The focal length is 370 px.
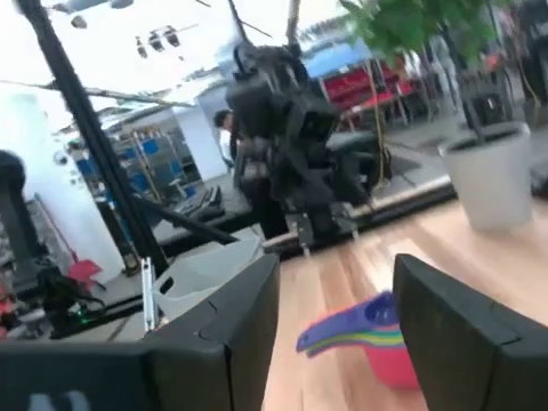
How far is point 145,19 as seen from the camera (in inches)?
195.14

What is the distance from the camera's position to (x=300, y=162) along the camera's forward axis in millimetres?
451

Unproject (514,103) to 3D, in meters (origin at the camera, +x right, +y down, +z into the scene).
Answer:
(3.031, -1.291, 4.396)

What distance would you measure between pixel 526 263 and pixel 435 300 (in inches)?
18.90

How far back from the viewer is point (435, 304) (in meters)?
0.07

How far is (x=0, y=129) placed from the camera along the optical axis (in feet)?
12.87

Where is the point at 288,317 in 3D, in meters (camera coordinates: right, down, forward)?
(0.022, 0.169, 0.553)

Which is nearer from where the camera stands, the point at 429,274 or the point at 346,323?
the point at 429,274

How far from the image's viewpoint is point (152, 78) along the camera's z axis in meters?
5.11

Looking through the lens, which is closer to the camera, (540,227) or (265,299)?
(265,299)

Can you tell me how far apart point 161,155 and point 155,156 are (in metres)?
0.08

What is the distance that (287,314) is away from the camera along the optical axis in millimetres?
565

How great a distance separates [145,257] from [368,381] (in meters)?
0.56

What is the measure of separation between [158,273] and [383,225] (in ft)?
1.58

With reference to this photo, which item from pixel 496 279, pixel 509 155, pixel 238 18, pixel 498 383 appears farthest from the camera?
pixel 238 18

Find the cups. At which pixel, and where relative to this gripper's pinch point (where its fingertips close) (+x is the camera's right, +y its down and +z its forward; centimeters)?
(373, 336), offset (7.4, 10.2, 22.8)

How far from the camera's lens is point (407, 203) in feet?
2.60

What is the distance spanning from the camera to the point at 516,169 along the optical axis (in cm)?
51.9
